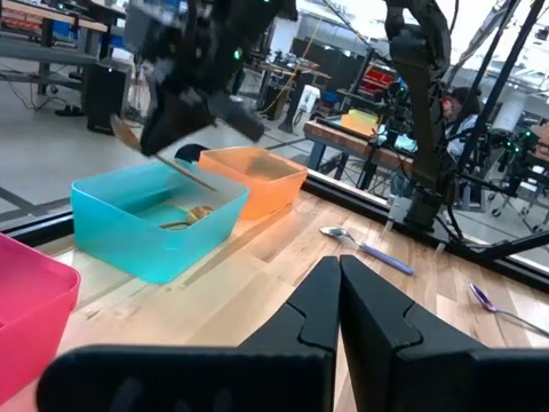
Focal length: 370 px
Input: The spot at pixel (49, 282) vs the spot at pixel (16, 97): is the first one nearer the camera?
Output: Yep.
Input: Estimate the depth separation of the spot at pixel (100, 61) relative to the spot at pixel (183, 182). In m, please. Just the number.
Output: 2.92
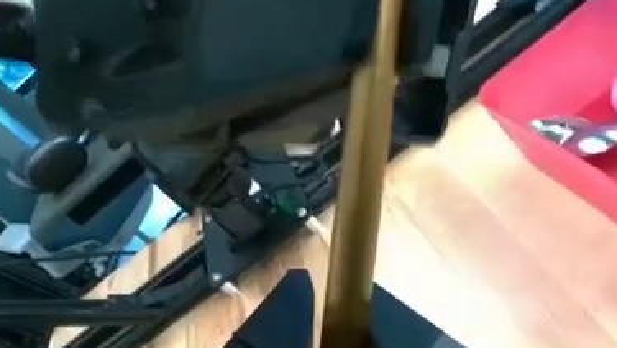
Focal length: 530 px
Input: The spot at pixel (289, 61) vs the spot at pixel (179, 228): is the first one nearer the camera?
Output: Yep.
Input: Estimate the depth separation of the spot at pixel (493, 238) relative to the spot at pixel (317, 2). In m, please. Just the number.
Output: 0.30
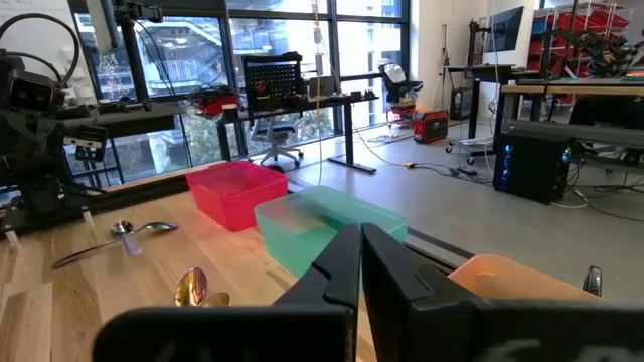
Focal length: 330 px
Input: The spot at pixel (434, 237) vs the spot at pixel (252, 92): is the first one nearer the camera?
Output: Nope.
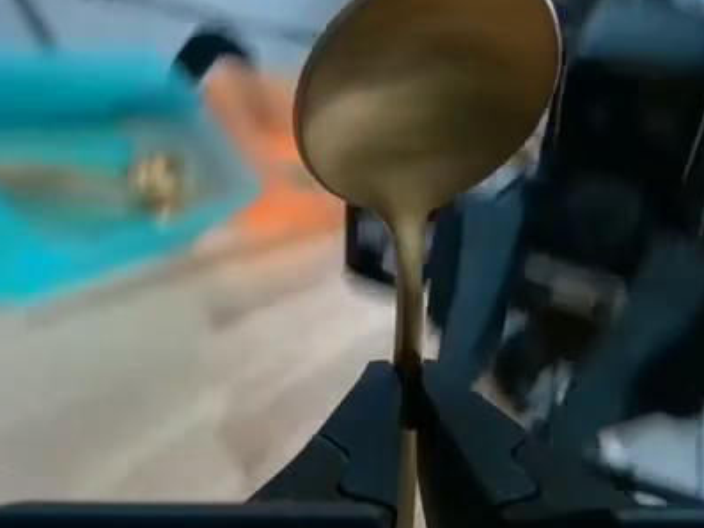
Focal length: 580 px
Input: The spot at pixel (518, 256) vs the spot at pixel (541, 71): is the first one nearer the camera?
Output: Nope.
